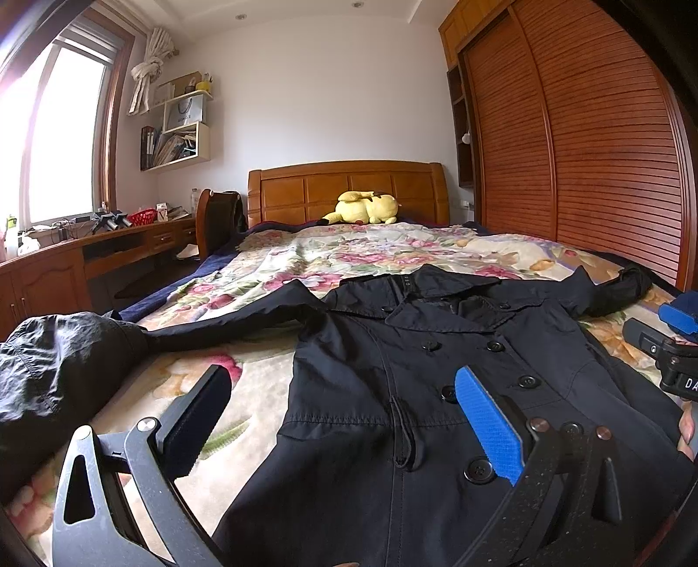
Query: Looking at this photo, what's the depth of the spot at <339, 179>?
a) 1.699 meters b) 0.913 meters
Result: a)
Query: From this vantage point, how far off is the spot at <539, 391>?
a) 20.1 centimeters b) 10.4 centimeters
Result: a)
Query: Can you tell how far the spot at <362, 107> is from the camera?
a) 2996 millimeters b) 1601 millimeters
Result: b)
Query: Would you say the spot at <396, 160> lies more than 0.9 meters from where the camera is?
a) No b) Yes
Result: b)
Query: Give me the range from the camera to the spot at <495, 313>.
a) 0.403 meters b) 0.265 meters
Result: a)
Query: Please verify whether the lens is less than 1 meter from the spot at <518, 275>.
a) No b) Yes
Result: b)
